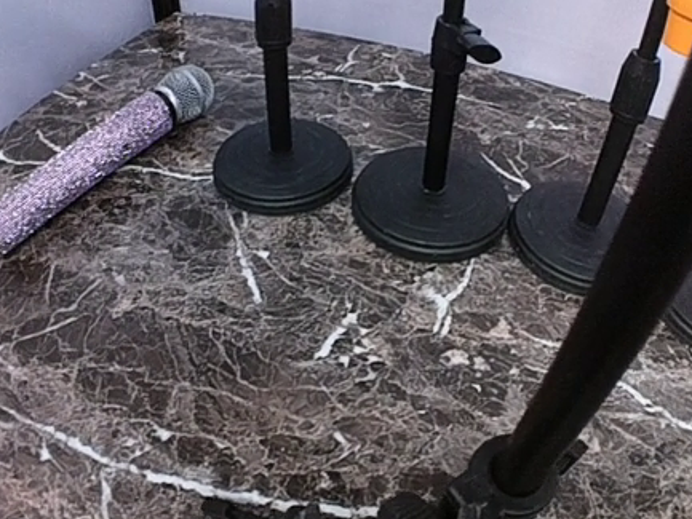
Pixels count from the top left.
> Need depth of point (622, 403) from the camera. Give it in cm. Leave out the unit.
28.2
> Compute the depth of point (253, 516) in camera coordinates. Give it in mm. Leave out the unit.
242
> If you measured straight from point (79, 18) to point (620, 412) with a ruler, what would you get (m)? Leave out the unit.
0.685
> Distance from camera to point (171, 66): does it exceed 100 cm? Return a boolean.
False
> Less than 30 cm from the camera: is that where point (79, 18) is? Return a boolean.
False
